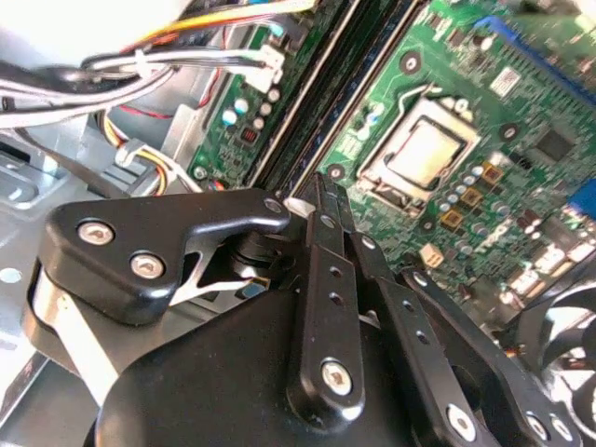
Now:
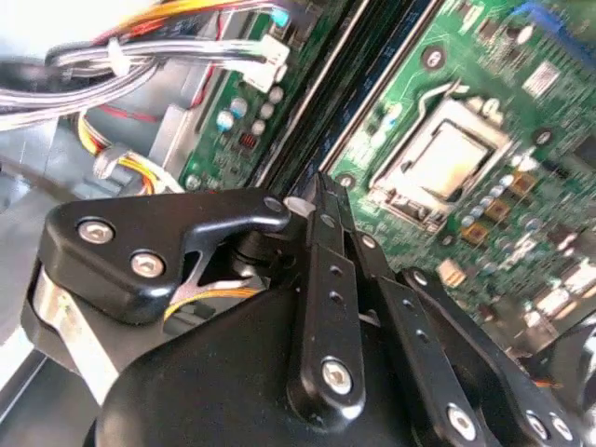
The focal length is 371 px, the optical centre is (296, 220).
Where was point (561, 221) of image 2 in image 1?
[528, 207]
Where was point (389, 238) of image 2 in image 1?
[376, 224]
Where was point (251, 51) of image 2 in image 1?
[252, 58]
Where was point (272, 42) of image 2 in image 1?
[270, 50]
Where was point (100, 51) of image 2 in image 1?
[127, 58]
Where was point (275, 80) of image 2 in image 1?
[273, 82]
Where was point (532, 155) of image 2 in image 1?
[500, 149]
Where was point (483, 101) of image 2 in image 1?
[455, 101]
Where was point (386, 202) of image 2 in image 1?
[372, 190]
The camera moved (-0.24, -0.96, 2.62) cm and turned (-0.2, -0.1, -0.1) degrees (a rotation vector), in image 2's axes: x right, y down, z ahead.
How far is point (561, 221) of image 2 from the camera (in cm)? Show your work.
In image 1: (528, 207)
Lens distortion: small
Without the rotation = (528, 207) rotated by (0.2, 0.1, 0.1) degrees = (529, 206)
Parallax in x = 529 - 561 = -32 px
Pixels from centre = 529 - 296 = 233 px
Depth = (focal length * move right - pixels from centre * move ahead) / parallax = (371 * (-0.24) - 233 * 2.62) / (-32) = (-89.04 - 610.46) / (-32) = -699.5 / (-32) = 21.9 cm
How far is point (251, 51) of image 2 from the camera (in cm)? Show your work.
In image 1: (252, 58)
Lens distortion: small
Without the rotation = (252, 58) rotated by (0.2, 0.1, 0.1) degrees = (253, 56)
Parallax in y = 56 - 51 = 5 px, too small to triangulate
Depth ≈ 14.3 cm
